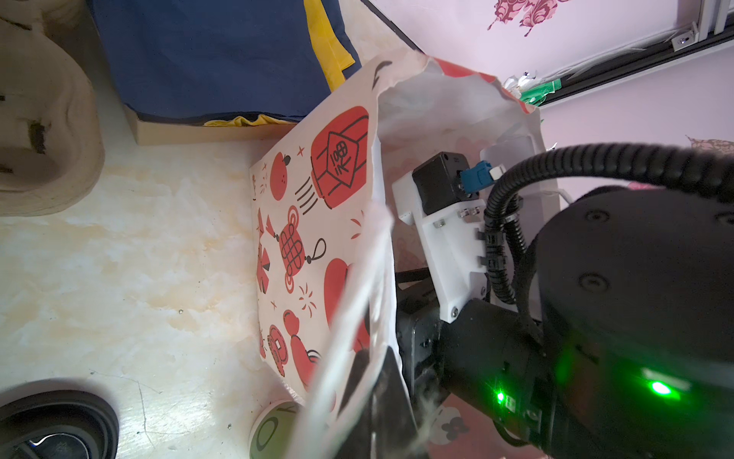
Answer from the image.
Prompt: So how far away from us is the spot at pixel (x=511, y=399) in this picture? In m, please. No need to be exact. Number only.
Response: 0.12

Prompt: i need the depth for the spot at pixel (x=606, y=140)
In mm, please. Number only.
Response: 604

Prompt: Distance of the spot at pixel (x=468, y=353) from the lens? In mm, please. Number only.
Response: 138

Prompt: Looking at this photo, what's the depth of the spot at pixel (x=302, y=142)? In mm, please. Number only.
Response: 186

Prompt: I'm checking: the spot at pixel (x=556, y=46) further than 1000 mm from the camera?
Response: No

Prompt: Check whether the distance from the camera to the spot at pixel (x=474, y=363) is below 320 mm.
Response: Yes

